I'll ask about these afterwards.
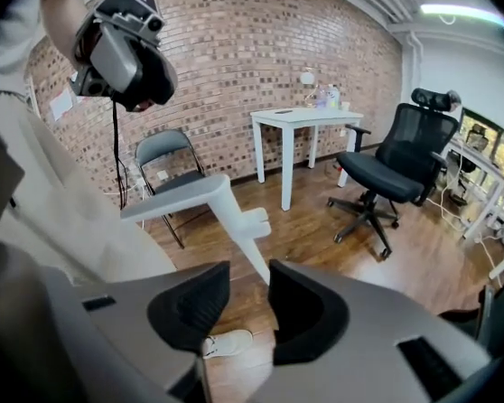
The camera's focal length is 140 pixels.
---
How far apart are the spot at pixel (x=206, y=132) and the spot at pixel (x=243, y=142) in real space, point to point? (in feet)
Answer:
~1.3 feet
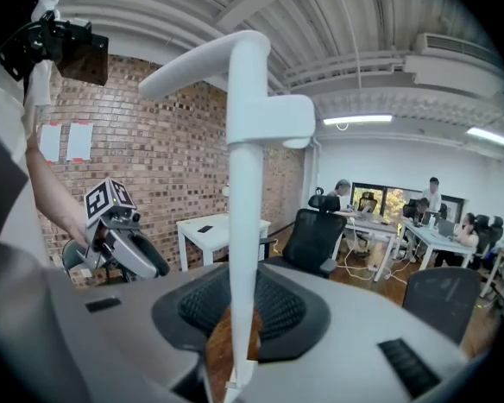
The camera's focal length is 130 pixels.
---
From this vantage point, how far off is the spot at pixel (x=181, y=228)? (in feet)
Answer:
~3.7 feet
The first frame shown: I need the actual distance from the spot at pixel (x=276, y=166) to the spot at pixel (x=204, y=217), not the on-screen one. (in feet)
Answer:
~3.4 feet
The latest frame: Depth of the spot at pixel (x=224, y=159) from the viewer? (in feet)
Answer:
~5.2 feet
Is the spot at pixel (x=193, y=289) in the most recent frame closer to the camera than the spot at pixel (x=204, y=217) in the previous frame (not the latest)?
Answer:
Yep
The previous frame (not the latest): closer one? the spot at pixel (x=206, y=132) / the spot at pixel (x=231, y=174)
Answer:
The spot at pixel (x=206, y=132)
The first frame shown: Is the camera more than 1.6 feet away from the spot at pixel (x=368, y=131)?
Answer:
Yep
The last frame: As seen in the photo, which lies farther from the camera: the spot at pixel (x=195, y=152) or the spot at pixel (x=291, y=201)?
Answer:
The spot at pixel (x=291, y=201)
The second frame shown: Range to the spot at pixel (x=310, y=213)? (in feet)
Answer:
~4.4 feet
